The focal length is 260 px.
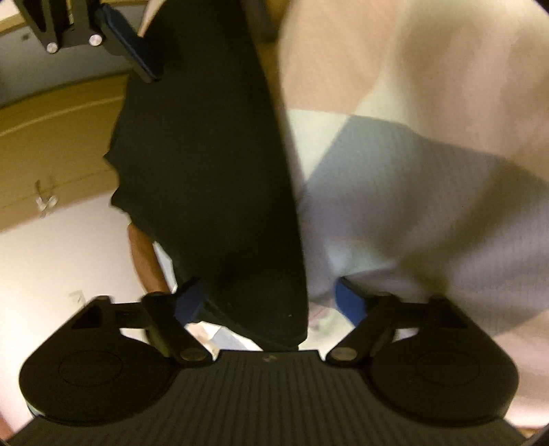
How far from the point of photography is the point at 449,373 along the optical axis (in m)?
0.04

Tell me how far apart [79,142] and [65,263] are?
2.398 ft

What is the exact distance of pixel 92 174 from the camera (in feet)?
3.55

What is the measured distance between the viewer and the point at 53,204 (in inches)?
35.65

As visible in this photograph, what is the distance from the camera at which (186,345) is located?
66mm

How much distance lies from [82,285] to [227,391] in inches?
64.81

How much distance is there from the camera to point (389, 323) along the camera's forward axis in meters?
0.07

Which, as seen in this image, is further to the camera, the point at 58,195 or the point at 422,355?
the point at 58,195

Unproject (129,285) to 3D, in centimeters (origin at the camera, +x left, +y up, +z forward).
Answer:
(85.2, -39.6, 135.2)

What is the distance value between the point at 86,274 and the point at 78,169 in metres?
0.64

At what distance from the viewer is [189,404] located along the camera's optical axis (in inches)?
1.61

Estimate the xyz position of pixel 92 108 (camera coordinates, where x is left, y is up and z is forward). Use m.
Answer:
(0.916, 0.574, 0.988)

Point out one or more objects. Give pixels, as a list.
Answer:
- bed cover [428,164]
- black garment [213,178]

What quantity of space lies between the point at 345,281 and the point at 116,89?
144.1 centimetres

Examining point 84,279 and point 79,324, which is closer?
point 79,324

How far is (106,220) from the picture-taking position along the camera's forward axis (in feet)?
4.40

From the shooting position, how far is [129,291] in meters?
1.34

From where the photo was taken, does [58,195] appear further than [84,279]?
No
